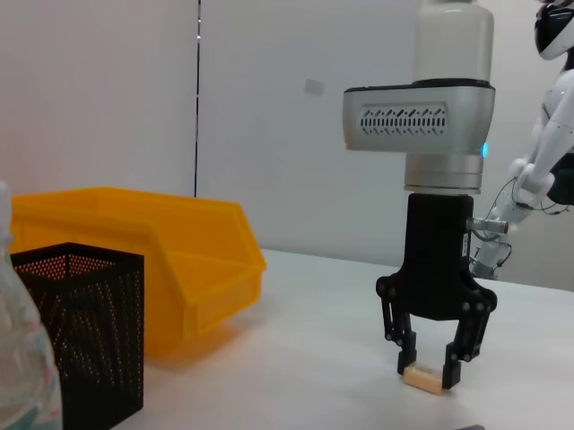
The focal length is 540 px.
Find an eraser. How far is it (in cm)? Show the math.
Pixel: (422, 379)
Endpoints: (403, 371), (441, 384)
Size in the image = √((441 − 403)² + (384 − 371)²) = 40 px
Real size ≈ 3.0 cm
Distance = focal length × real size ÷ size in the image = 540 × 3.0 ÷ 40 = 40.5 cm
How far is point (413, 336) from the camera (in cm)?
44.2
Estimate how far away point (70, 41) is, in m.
0.624
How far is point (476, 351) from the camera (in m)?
0.411
